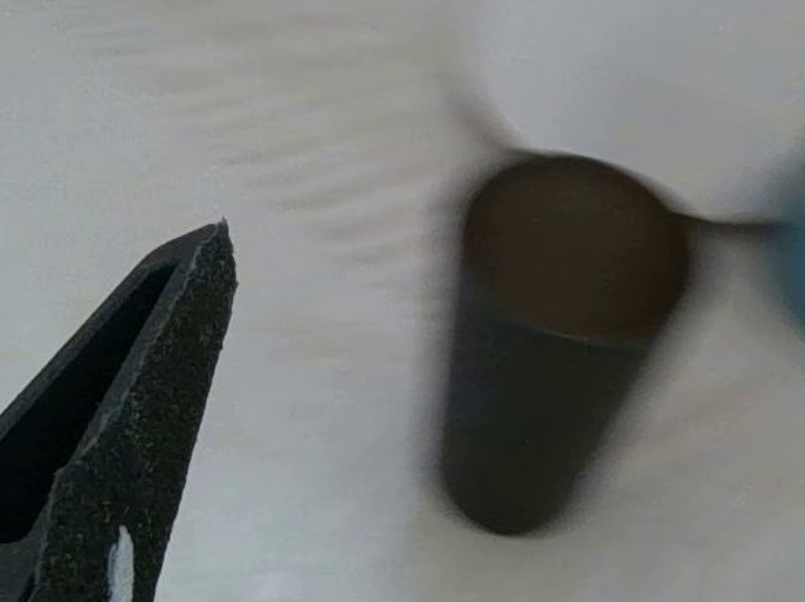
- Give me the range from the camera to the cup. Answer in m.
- 0.256 m.
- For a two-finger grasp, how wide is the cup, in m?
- 0.059 m.
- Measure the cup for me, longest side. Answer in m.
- 0.125 m.
